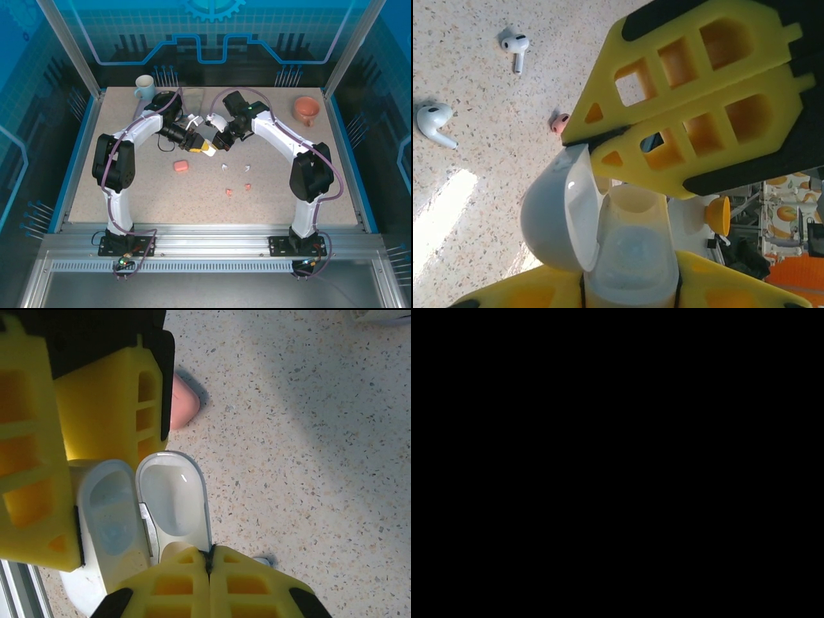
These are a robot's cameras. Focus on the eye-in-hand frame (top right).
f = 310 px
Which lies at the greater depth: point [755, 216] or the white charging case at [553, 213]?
point [755, 216]

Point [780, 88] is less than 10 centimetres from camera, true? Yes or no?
yes

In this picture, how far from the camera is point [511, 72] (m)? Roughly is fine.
about 0.26 metres

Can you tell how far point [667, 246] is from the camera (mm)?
about 76 millimetres

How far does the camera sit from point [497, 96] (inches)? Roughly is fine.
about 10 inches

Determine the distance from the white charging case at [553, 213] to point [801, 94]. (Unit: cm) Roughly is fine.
about 6 centimetres

